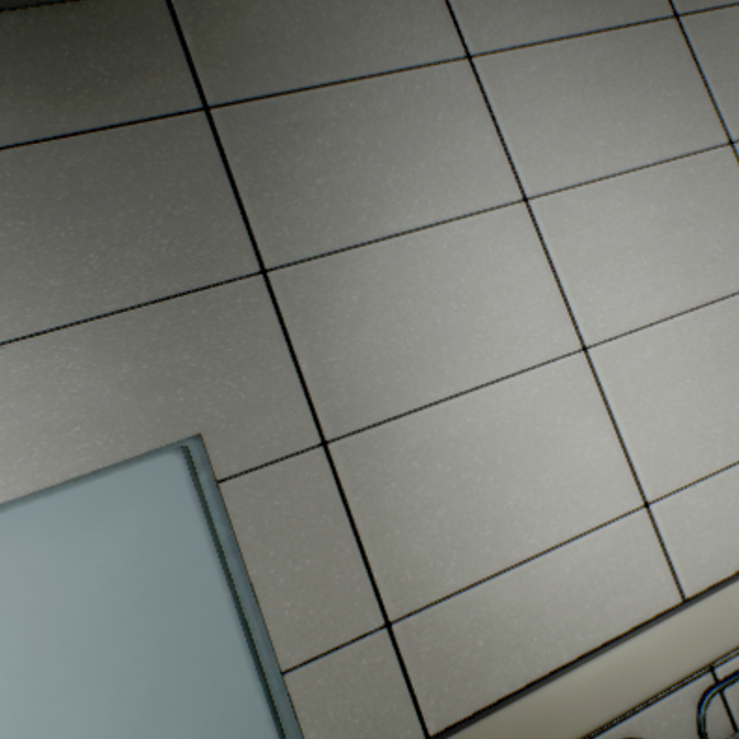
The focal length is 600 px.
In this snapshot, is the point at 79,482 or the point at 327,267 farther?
the point at 327,267

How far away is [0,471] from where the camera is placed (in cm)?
146

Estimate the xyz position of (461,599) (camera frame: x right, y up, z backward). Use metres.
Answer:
(0.25, -0.61, -1.56)

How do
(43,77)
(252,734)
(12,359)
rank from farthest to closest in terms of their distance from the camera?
(43,77)
(12,359)
(252,734)

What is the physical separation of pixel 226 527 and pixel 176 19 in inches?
54.8

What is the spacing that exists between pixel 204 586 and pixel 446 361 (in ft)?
2.73

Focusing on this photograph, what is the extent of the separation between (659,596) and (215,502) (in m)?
1.25

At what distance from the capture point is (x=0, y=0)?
1.59 m

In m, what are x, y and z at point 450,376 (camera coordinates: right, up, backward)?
(0.23, -0.02, -1.66)

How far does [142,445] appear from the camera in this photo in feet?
4.96

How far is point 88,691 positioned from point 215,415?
24.8 inches

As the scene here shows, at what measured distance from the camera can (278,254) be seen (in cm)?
164

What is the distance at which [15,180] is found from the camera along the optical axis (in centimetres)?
157

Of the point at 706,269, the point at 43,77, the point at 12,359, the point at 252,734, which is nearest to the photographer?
the point at 252,734

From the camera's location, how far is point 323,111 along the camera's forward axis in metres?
1.73

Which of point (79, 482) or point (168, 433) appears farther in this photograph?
point (168, 433)

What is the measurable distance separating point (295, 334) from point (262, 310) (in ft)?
0.36

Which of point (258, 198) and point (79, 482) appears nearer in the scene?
point (79, 482)

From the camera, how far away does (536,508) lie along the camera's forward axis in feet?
5.36

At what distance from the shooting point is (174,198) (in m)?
1.62

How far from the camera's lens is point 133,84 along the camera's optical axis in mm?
1657

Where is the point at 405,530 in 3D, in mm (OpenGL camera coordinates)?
(102, -424, -1572)

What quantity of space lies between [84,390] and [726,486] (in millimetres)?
1810
